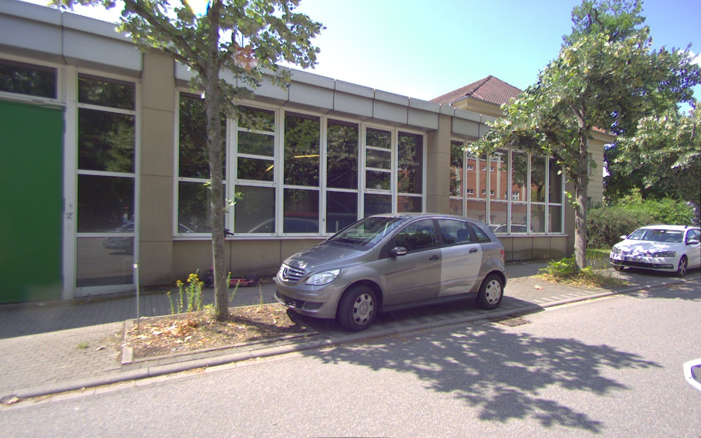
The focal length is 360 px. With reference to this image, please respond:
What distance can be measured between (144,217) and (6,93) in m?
2.97

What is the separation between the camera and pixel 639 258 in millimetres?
10747

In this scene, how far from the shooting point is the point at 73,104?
6.74 m

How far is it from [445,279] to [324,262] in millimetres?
2081

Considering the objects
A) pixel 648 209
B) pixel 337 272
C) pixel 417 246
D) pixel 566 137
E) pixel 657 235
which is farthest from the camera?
pixel 648 209

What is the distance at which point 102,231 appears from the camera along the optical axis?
23.0ft

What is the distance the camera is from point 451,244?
5.83 m

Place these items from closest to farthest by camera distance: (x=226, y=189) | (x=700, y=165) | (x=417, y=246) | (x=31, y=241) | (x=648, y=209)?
(x=417, y=246) → (x=31, y=241) → (x=226, y=189) → (x=700, y=165) → (x=648, y=209)

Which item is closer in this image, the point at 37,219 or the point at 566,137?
the point at 37,219

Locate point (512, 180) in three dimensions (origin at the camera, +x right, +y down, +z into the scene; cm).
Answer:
(708, -175, 1595)

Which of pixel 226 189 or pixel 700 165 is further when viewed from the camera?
pixel 700 165

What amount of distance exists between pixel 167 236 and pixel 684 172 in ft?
63.2

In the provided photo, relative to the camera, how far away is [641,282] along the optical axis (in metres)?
9.02

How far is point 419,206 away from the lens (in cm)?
1119

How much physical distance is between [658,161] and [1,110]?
20.4 meters

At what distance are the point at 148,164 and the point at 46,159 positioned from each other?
1.68m

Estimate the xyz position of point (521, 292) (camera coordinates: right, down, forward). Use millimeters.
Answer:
(3499, 1423, 7472)

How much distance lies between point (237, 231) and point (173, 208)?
141 cm

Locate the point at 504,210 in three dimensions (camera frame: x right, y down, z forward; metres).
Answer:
(5.60, -0.40, 13.33)

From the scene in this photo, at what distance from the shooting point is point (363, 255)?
16.6ft

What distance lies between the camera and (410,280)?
17.4 feet

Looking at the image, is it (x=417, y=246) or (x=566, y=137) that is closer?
(x=417, y=246)

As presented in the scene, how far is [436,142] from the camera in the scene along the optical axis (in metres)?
10.8
